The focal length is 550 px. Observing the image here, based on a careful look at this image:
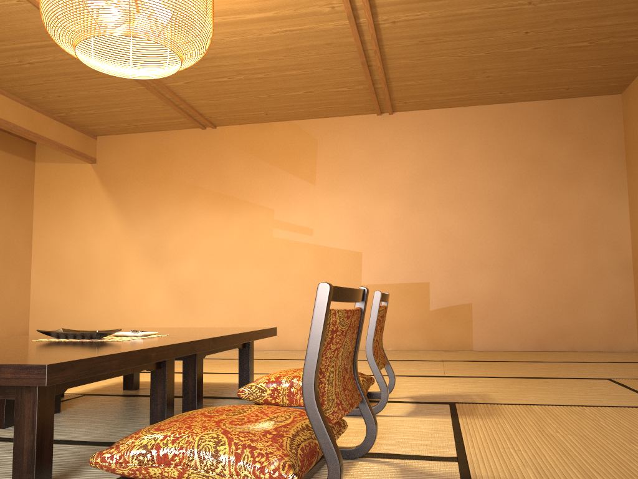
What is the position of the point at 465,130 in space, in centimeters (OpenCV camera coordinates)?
(152, -124, 571)

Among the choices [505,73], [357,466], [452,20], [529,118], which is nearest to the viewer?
[357,466]

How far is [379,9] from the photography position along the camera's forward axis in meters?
3.80

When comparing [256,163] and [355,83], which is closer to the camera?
[355,83]

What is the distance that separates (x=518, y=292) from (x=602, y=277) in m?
0.78

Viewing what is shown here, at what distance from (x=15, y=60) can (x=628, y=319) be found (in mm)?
5890

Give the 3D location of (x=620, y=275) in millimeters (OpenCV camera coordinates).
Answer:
(2883, 237, 5287)

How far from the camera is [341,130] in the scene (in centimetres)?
598

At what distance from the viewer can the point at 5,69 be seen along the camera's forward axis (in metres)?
4.69

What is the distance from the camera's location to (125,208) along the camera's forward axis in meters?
6.42

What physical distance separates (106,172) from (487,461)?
589 cm

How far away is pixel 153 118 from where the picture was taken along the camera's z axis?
5983 millimetres

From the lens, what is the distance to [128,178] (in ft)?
21.2

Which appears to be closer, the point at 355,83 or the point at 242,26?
the point at 242,26

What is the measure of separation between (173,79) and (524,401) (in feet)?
12.9

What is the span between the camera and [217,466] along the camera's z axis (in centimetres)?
138

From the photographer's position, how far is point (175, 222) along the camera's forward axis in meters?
6.28

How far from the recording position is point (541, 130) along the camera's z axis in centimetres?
555

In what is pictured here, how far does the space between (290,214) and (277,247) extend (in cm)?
38

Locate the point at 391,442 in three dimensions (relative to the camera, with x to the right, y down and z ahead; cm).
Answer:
(26, 68, 196)

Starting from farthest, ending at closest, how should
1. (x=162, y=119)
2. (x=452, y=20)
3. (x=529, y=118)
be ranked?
1. (x=162, y=119)
2. (x=529, y=118)
3. (x=452, y=20)

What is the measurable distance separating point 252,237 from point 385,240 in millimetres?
1461

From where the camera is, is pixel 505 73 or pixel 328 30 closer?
pixel 328 30
